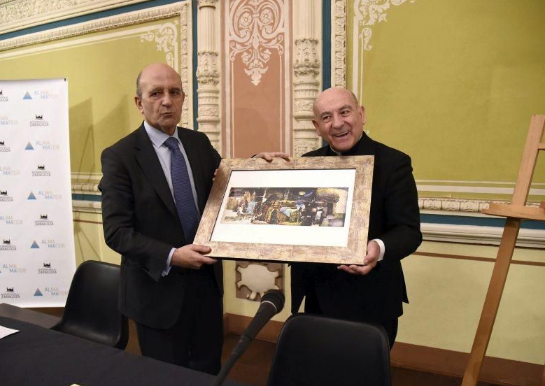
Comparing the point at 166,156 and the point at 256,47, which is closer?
the point at 166,156

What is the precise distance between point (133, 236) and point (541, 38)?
8.25ft

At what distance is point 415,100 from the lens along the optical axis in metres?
2.83

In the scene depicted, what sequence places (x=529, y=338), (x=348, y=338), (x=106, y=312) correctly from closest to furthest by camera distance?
(x=348, y=338) < (x=106, y=312) < (x=529, y=338)

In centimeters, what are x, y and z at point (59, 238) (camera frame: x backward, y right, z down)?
(-379, -188, 40)

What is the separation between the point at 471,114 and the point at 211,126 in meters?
1.90

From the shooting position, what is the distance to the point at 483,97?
2657 millimetres

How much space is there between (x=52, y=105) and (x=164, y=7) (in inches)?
50.9

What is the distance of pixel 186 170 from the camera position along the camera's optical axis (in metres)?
1.77

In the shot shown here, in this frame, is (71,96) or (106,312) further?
(71,96)

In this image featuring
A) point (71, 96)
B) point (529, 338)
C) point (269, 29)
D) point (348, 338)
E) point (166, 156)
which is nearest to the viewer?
point (348, 338)

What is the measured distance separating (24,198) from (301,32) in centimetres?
276

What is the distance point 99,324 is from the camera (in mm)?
2182

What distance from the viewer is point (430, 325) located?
2922 millimetres

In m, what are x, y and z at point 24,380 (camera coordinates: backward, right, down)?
(-1.19, -0.68, 0.52)

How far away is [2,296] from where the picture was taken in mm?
3853

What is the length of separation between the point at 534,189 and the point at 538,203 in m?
0.08

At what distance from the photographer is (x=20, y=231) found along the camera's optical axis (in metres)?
3.78

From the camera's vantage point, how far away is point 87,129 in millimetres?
4255

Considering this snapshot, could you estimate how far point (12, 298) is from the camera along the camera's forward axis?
152 inches

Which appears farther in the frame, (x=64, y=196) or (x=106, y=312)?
(x=64, y=196)

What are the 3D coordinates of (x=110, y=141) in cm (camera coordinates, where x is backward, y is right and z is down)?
(-410, -154, -49)

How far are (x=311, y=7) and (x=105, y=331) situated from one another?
248 cm
